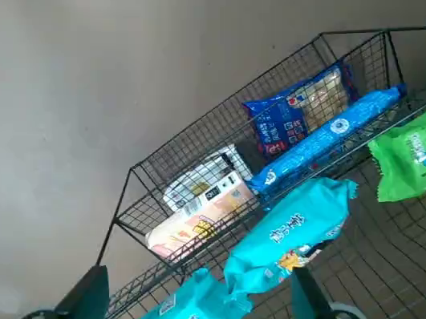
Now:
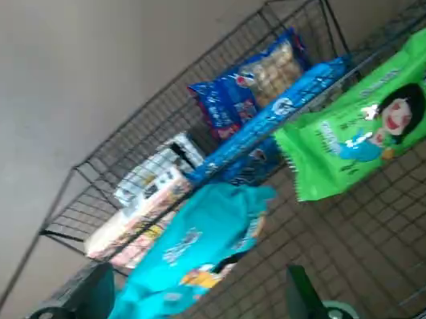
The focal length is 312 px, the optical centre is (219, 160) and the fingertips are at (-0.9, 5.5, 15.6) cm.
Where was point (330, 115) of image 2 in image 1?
[419, 129]
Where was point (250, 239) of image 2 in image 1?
[340, 228]
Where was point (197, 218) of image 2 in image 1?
[299, 205]
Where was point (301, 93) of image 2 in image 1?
[358, 115]
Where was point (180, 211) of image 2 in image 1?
[281, 199]
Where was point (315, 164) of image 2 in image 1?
[398, 170]
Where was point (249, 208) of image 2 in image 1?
[348, 200]
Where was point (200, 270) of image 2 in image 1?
[296, 251]
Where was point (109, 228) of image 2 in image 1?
[170, 224]
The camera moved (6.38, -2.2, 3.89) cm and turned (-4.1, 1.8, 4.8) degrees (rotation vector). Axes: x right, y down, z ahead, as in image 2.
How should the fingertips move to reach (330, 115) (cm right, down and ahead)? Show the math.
Same point in image 1: (419, 129)
Lens distortion: small
Corrected for the turn = (419, 129) rotated by (4.1, -1.8, -4.8) degrees = (403, 91)
Parallax in x = 403 − 330 = 73 px
Pixels from centre = 403 − 219 = 184 px
Depth = (focal length × move right − pixels from centre × move ahead) / parallax = (312 × 6.38 − 184 × 3.89) / 73 = (1990.56 − 715.76) / 73 = 1274.8 / 73 = 17.5 cm
Right of the camera = (x − centre x) × depth / focal length = (330 − 219) × 17.5 / 312 = 6.2 cm
Down from the camera = (y − centre y) × depth / focal length = (115 − 160) × 17.5 / 312 = -2.5 cm
From the fingertips = (right, down, depth) − fingertips = (6.2, -2.5, 17.5) − (-0.9, 5.5, 15.6) = (7.1, -8.0, 1.9) cm
Between the fingers? no
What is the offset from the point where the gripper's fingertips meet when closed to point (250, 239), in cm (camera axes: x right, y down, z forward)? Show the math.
Same point in image 1: (340, 228)
Lens distortion: small
Corrected for the turn = (340, 228) rotated by (4.1, -1.8, -4.8) degrees = (332, 195)
Parallax in x = 332 − 250 = 82 px
Pixels from centre = 332 − 219 = 113 px
Depth = (focal length × move right − pixels from centre × move ahead) / parallax = (312 × 6.38 − 113 × 3.89) / 82 = (1990.56 − 439.57) / 82 = 1550.99 / 82 = 18.9 cm
Right of the camera = (x − centre x) × depth / focal length = (250 − 219) × 18.9 / 312 = 1.9 cm
Down from the camera = (y − centre y) × depth / focal length = (239 − 160) × 18.9 / 312 = 4.8 cm
From the fingertips = (right, down, depth) − fingertips = (1.9, 4.8, 18.9) − (-0.9, 5.5, 15.6) = (2.8, -0.7, 3.3) cm
Between the fingers? no
